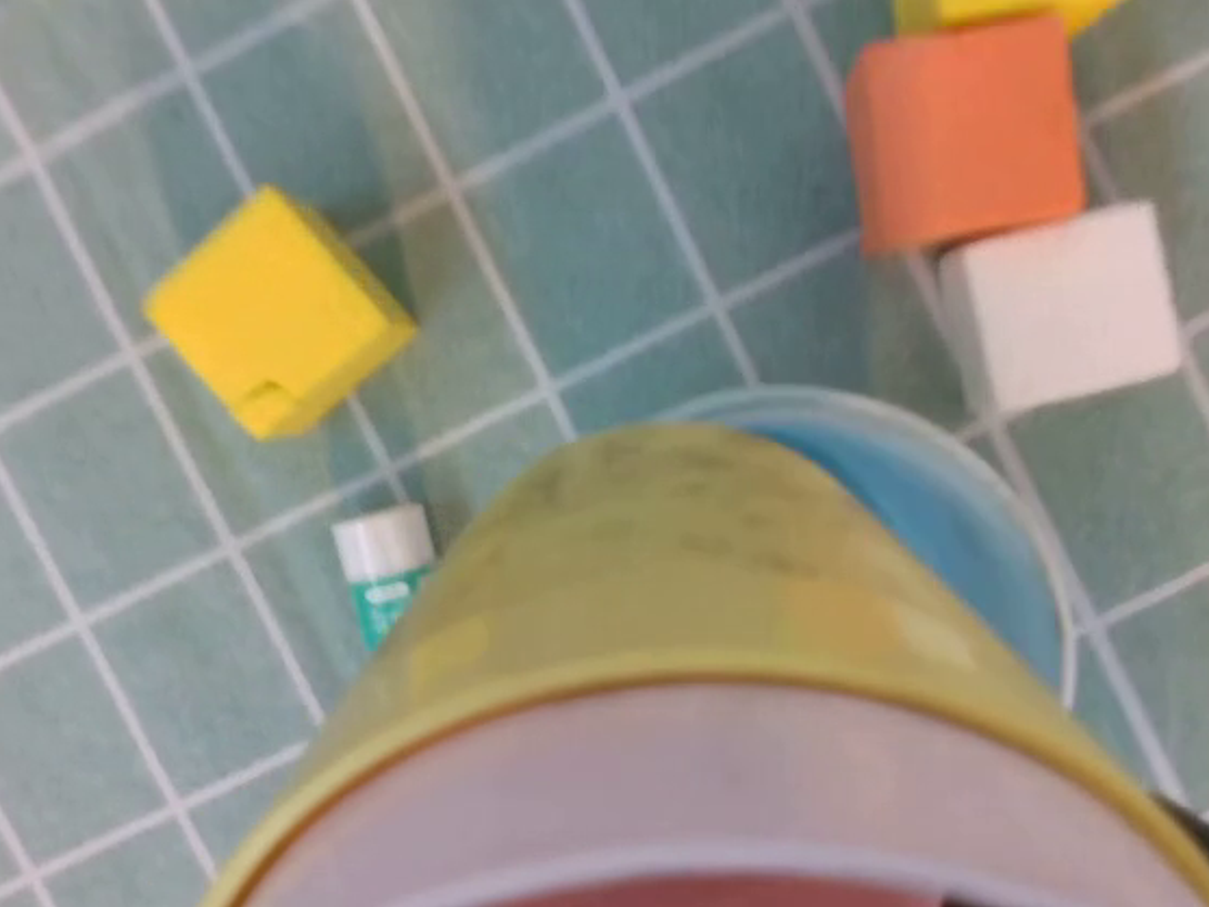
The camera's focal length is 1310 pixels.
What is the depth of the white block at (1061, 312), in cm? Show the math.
True span: about 3.1 cm
Edges: (1040, 229), (1083, 395)
Span in the image = sqrt((1083 - 1040)^2 + (395 - 229)^2) = 171 px
Depth = focal length * true span / span in the image = 1310 * 3.1 / 171 = 23.7 cm
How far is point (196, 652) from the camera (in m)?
0.28
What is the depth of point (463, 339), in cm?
27.3
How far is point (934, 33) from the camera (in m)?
0.23
